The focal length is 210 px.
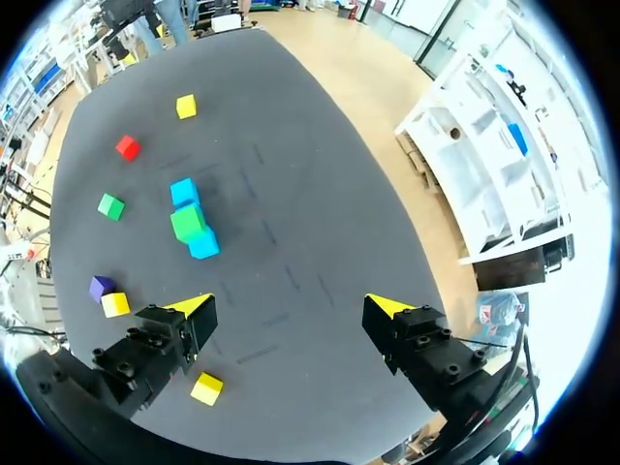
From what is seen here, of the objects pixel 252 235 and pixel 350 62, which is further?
pixel 350 62

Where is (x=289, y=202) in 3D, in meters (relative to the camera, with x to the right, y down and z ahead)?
(-0.011, -0.031, 0.280)

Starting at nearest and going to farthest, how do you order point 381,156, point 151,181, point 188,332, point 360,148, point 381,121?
point 188,332
point 151,181
point 360,148
point 381,156
point 381,121

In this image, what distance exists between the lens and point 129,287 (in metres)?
0.211

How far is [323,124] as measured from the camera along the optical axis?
12.88 inches

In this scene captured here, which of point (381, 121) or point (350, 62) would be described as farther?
point (350, 62)

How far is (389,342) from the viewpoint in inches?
2.89

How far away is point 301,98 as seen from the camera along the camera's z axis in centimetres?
33.9

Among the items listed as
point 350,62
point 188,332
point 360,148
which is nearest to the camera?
point 188,332

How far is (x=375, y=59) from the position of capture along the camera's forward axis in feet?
5.517

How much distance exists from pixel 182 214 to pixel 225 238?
0.073 m

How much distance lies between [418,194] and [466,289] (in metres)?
0.833

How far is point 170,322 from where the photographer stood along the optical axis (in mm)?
63

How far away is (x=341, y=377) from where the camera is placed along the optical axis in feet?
0.741

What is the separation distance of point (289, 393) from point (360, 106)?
1.730m

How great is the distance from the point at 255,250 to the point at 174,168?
182 mm

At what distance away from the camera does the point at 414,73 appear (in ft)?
5.861

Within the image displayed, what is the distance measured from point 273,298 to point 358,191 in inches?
7.83

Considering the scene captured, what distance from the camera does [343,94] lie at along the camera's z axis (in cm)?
137.4

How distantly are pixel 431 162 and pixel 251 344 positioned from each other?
146.4 centimetres

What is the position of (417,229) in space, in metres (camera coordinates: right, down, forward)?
(0.762, 0.022, 1.143)

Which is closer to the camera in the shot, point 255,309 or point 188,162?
point 255,309

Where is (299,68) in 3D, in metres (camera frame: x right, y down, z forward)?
(0.007, -0.365, 0.372)
